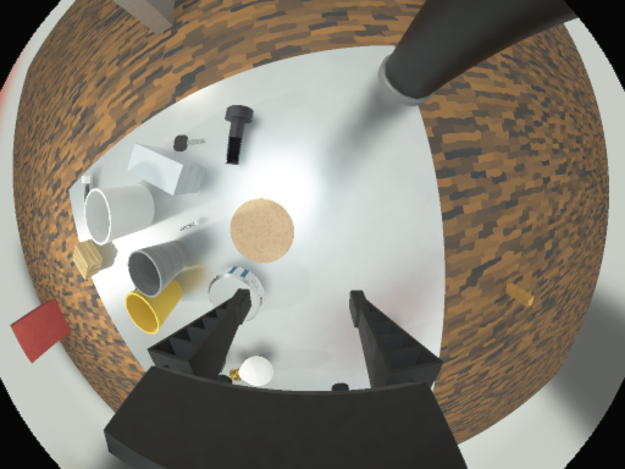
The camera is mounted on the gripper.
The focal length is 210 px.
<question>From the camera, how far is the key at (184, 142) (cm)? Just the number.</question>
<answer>27</answer>
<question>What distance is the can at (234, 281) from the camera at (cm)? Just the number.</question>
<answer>28</answer>
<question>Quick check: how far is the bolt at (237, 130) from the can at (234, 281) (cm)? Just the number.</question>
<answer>21</answer>
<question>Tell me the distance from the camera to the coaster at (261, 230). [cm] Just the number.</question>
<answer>30</answer>
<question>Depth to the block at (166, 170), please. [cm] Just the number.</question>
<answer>22</answer>
